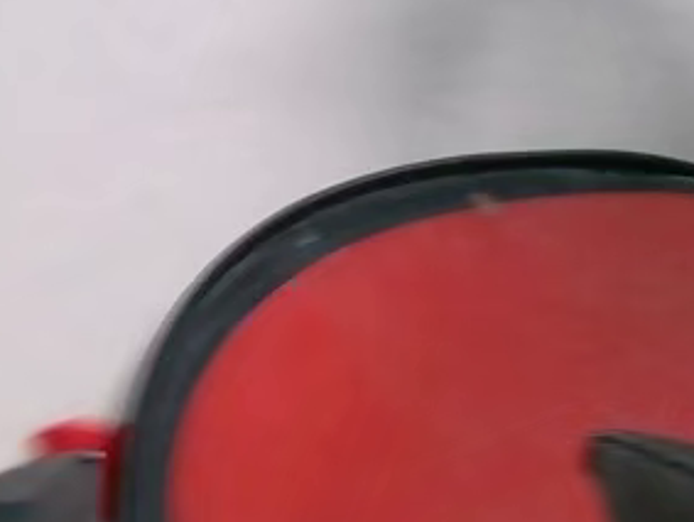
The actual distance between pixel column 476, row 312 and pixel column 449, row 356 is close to 1.3 cm.
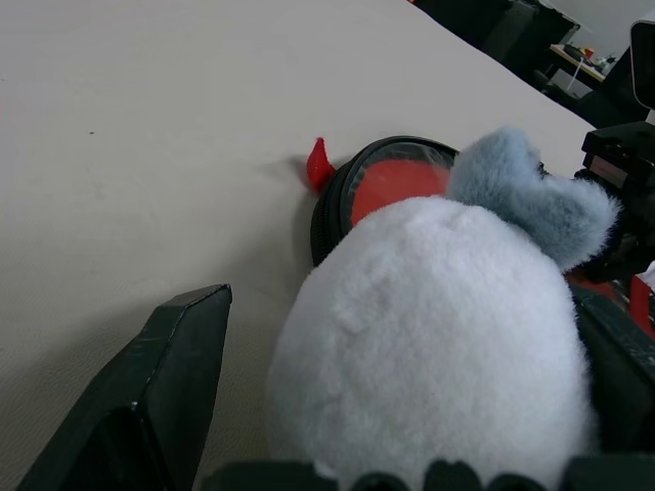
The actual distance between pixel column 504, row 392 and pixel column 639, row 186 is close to 14.5 cm.
